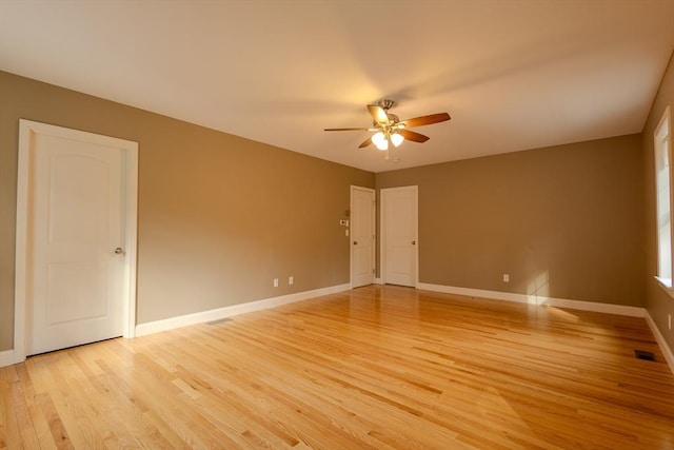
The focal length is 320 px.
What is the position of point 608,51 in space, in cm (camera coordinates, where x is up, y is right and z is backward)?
(128, 200, -235)

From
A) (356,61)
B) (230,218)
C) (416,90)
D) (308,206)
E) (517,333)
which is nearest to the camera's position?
(356,61)

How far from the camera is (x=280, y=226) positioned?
502cm

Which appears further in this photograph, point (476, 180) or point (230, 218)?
point (476, 180)

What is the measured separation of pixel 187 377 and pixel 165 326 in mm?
1412

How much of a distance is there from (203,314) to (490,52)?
160 inches

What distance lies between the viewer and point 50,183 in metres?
2.96

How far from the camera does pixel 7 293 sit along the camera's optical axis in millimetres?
2701

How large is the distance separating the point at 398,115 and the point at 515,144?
2.36 meters

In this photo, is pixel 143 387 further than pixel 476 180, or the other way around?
pixel 476 180

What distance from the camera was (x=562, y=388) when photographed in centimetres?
233

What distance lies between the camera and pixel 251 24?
2094mm

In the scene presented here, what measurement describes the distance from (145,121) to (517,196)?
5.42 meters

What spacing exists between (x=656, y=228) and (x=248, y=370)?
4.23 metres

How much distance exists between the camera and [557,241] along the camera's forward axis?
16.0ft

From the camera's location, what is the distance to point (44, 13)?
2000mm

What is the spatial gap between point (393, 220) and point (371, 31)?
4860 millimetres

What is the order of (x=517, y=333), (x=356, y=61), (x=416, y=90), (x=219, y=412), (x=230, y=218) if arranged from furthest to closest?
1. (x=230, y=218)
2. (x=517, y=333)
3. (x=416, y=90)
4. (x=356, y=61)
5. (x=219, y=412)

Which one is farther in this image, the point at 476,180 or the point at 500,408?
the point at 476,180

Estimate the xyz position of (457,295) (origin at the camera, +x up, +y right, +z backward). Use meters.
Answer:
(-1.26, 2.16, -5.69)

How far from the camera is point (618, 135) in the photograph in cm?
438

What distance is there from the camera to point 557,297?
4852mm

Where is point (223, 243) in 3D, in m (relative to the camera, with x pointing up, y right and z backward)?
(-0.25, -1.52, -4.26)
